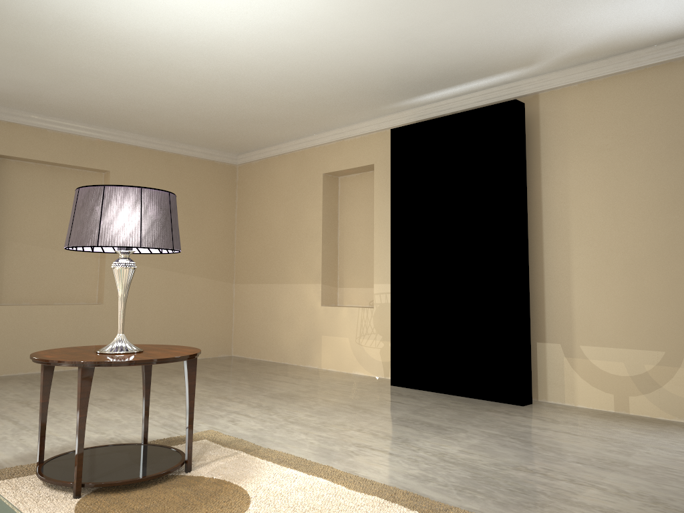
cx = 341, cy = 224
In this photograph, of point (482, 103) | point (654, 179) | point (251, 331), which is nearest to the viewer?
point (654, 179)

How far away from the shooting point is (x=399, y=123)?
17.3ft

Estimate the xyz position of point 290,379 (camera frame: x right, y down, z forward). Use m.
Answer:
(-0.45, 1.34, 5.13)

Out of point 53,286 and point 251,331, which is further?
point 251,331

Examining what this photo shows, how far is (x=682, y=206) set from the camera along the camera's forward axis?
3.66m

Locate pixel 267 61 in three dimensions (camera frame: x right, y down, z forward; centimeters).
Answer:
(-52, -115, 416)

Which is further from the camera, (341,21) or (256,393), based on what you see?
(256,393)

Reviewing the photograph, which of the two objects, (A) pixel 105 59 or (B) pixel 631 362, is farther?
(A) pixel 105 59

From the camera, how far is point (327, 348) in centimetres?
575

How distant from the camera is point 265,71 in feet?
14.3

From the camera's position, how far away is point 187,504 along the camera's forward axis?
6.89 feet

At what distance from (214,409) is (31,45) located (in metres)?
2.69

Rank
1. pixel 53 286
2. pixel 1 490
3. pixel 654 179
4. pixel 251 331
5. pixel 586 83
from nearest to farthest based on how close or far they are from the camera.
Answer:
pixel 1 490 < pixel 654 179 < pixel 586 83 < pixel 53 286 < pixel 251 331

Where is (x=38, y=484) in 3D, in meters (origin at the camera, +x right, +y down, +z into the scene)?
(-1.18, 1.01, 2.30)

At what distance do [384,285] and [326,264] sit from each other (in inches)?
33.6

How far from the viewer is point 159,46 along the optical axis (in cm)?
392

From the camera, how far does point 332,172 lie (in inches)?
233

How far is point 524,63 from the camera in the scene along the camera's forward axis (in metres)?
4.14

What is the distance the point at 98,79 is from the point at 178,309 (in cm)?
276

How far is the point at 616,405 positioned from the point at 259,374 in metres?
2.97

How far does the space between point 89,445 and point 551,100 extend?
12.1 ft

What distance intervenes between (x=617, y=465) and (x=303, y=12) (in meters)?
2.84

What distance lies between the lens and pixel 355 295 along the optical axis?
5871 mm
